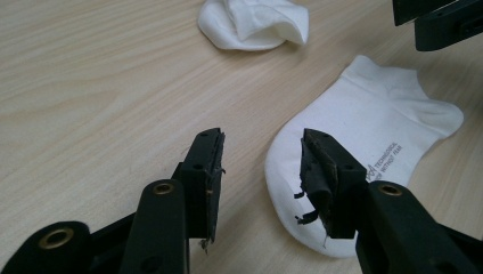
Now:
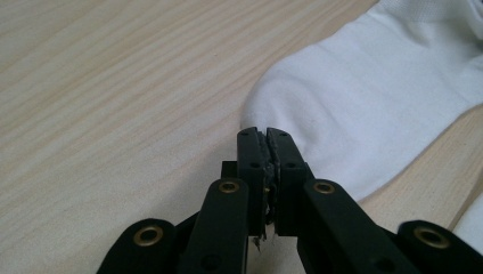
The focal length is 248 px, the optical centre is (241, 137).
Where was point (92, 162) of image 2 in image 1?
[68, 63]
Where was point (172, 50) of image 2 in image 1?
[130, 10]
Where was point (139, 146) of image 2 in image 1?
[102, 58]
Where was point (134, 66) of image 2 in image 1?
[102, 16]
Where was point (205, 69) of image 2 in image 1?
[153, 22]
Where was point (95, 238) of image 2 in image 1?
[67, 101]
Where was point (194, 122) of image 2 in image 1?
[142, 48]
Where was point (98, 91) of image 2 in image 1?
[73, 26]
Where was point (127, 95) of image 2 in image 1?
[95, 30]
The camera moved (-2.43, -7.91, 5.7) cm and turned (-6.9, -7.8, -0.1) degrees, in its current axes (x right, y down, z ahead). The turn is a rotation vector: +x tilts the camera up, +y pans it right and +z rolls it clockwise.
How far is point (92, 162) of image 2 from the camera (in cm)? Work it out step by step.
In image 1: (68, 63)
Lens distortion: small
With the camera's turn undone = (68, 63) rotated by (6.9, 7.8, 0.1) degrees = (108, 36)
Shift in y = 36 - 162 = -126 px
Pixels from centre = 36 - 137 = -101 px
Depth = (focal length · move down - pixels from centre · move ahead) / shift = (248 · (-7.91) - (-101) · 5.7) / (-126) = (-1961.68 - (-575.7)) / (-126) = -1385.98 / (-126) = 11.0 cm
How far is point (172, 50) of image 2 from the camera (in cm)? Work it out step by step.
In image 1: (130, 10)
Lens distortion: small
With the camera's turn undone = (130, 10) rotated by (6.9, 7.8, 0.1) degrees = (162, -23)
Shift in y = -23 - 50 = -73 px
Pixels from centre = -23 - 137 = -160 px
Depth = (focal length · move down - pixels from centre · move ahead) / shift = (248 · (-7.91) - (-160) · 5.7) / (-73) = (-1961.68 - (-912)) / (-73) = -1049.68 / (-73) = 14.4 cm
